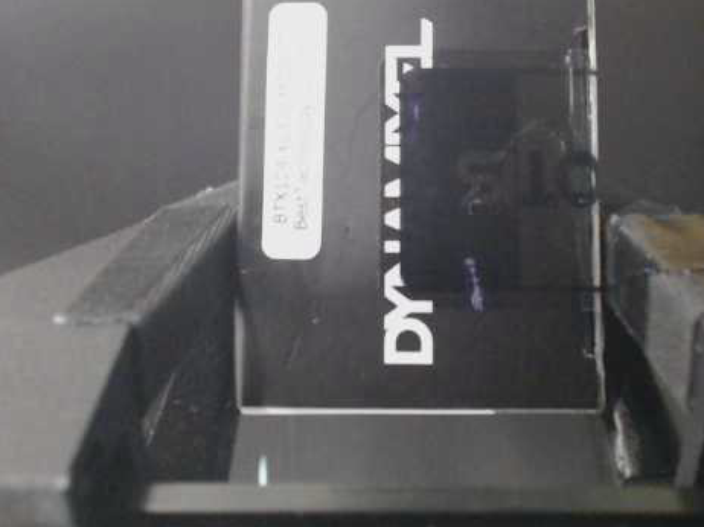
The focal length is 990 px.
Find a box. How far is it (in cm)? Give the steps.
Location: (418, 223)
Edge pixels: (241, 195), (595, 193)
Size in the image = sqrt((595 - 241)^2 + (195 - 193)^2) = 354 px
Physical size: about 4.6 cm
Distance from the camera = focal length * physical size / size in the image = 990 * 4.6 / 354 = 12.9 cm
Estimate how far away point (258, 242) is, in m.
0.130
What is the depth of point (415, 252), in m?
0.129
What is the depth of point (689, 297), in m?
0.098
